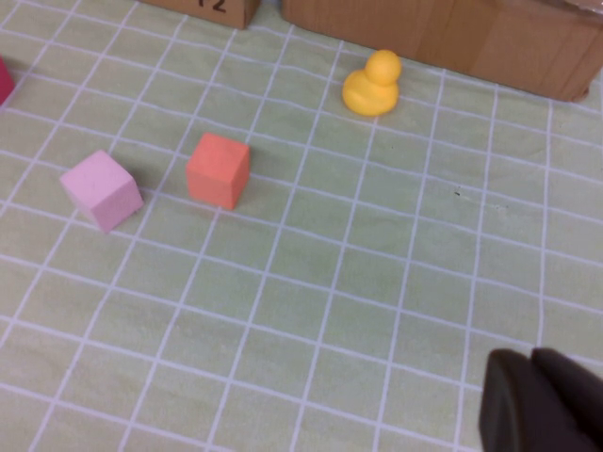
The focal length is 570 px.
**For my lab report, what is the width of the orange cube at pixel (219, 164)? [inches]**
Roughly 1.8 inches.

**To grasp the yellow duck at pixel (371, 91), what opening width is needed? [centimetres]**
5.3 centimetres

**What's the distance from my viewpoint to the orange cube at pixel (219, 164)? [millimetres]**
Roughly 400 millimetres.

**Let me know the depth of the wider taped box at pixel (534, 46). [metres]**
0.471 metres from the camera.

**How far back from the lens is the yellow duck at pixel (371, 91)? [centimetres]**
About 46.7 centimetres from the camera.

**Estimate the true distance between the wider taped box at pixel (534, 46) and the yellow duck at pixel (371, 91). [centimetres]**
Best guess: 13.8 centimetres.

